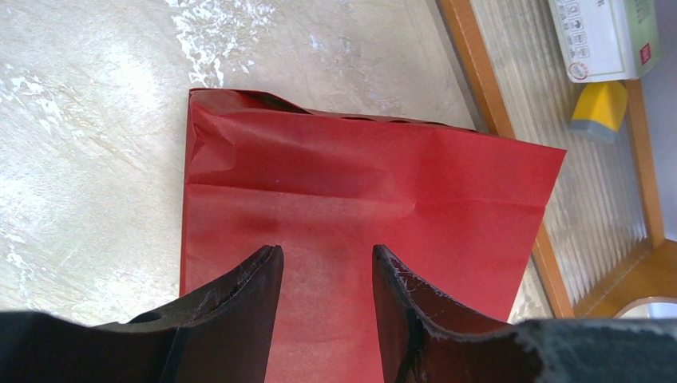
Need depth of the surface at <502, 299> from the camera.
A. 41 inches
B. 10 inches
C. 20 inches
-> B
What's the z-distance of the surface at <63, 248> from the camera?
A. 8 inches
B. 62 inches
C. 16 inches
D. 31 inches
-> A
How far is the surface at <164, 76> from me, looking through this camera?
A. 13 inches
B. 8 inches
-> B
